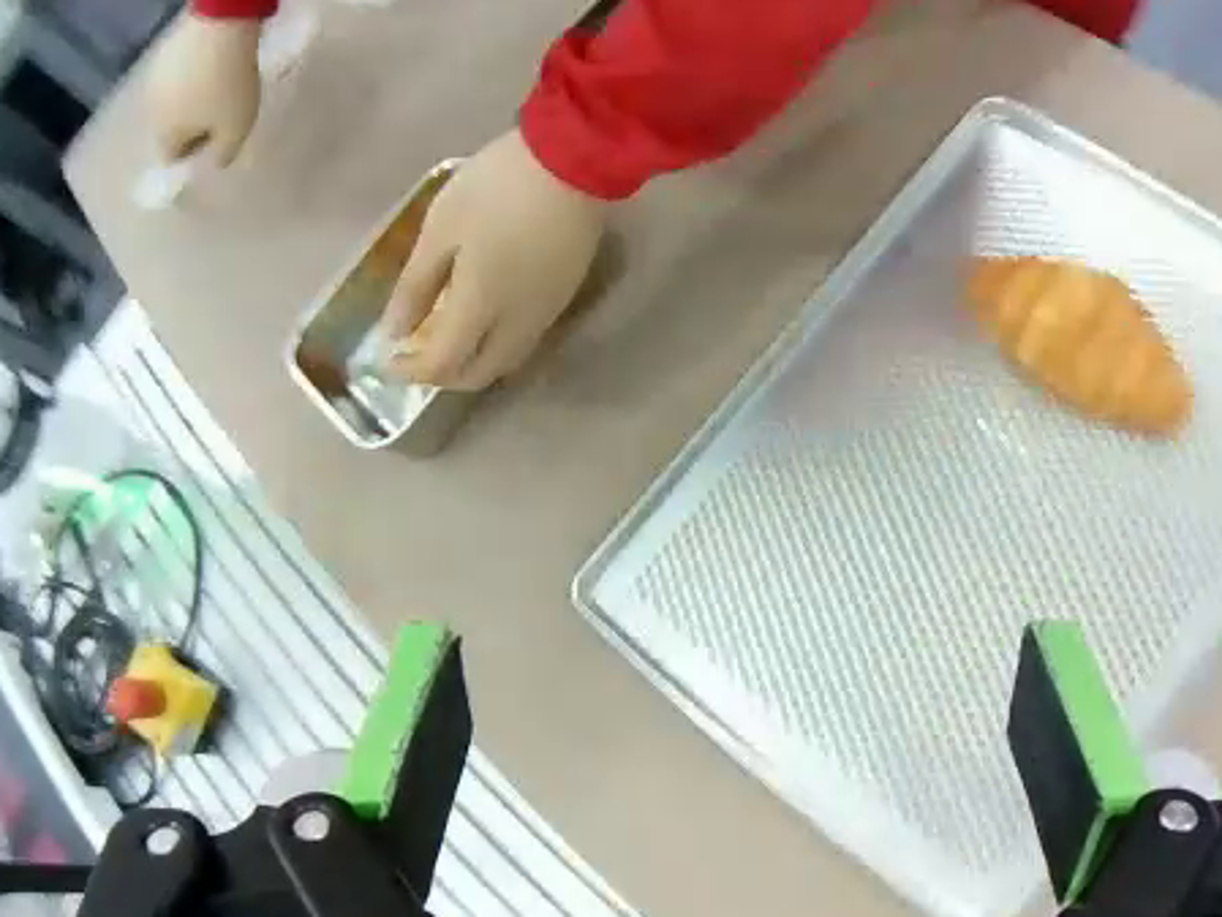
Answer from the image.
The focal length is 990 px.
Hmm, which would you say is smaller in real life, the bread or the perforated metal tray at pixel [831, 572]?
the bread
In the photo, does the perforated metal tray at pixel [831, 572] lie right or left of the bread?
left
